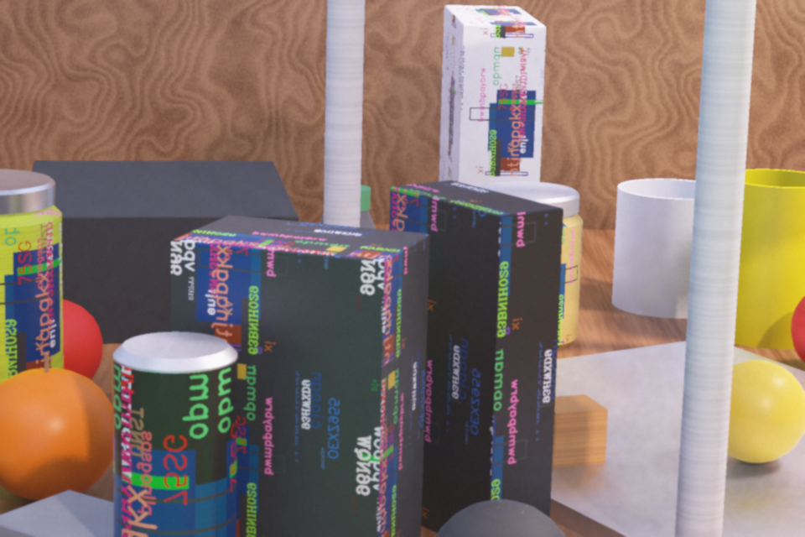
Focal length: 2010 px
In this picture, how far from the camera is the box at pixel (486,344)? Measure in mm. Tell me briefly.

The depth of the box at pixel (486,344) is 979 mm.

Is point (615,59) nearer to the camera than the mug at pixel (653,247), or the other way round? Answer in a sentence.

Depth-wise, of the mug at pixel (653,247) and point (615,59), the nearer is the mug at pixel (653,247).

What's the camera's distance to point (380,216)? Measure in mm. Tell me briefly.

Point (380,216) sits 1804 mm from the camera.

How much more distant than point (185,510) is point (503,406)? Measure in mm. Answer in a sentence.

Measured from the camera, point (503,406) sits behind point (185,510) by 134 mm.

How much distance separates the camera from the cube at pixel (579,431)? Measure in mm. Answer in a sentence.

The distance between the lens and the cube at pixel (579,431) is 1103 mm.

